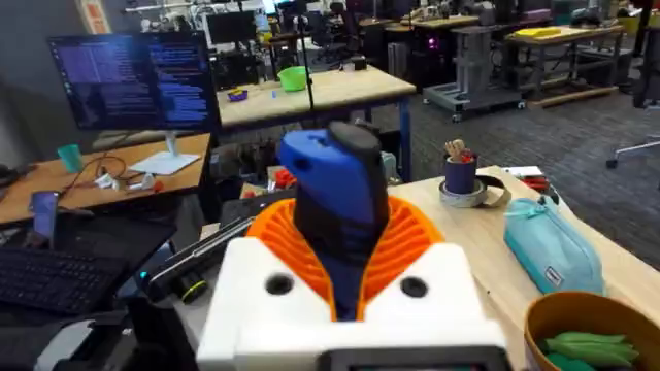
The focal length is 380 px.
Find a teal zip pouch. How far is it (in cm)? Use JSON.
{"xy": [552, 253], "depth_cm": 57.8}
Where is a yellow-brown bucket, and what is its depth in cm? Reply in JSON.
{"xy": [578, 303], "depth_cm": 46.6}
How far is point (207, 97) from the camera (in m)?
1.191
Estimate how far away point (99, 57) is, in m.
1.176
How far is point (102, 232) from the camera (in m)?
0.892
